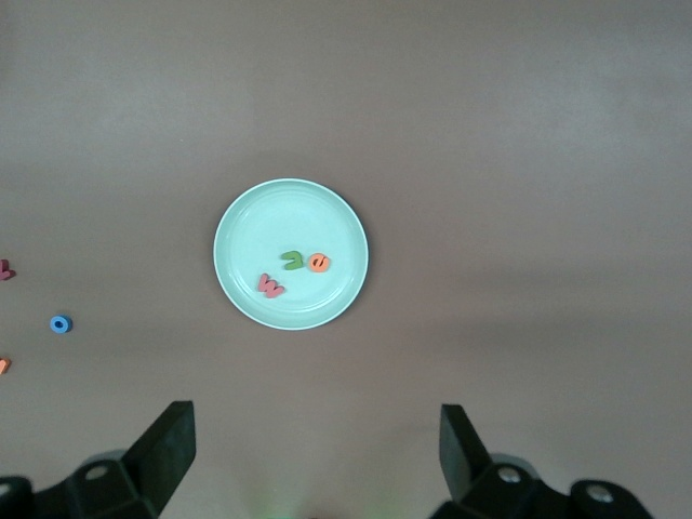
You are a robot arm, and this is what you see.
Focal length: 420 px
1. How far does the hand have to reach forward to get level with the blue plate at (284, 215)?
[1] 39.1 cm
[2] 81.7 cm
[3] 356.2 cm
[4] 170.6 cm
1
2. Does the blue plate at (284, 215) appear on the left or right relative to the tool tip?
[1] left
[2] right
1
